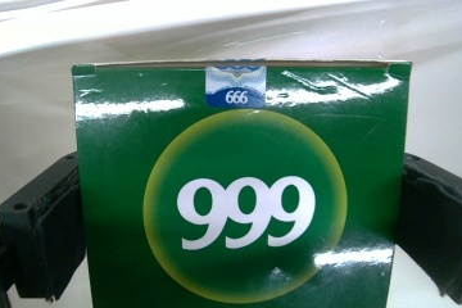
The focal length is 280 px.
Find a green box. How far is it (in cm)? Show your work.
Pixel: (241, 152)
Edges: (81, 184), (399, 184)
Span in pixels = 399 − 81 = 318 px
True span ≈ 8.4 cm
Depth = focal length × true span / span in pixels = 280 × 8.4 / 318 = 7.4 cm
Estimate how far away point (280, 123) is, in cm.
7.0
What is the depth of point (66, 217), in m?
0.070
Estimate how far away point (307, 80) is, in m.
0.068
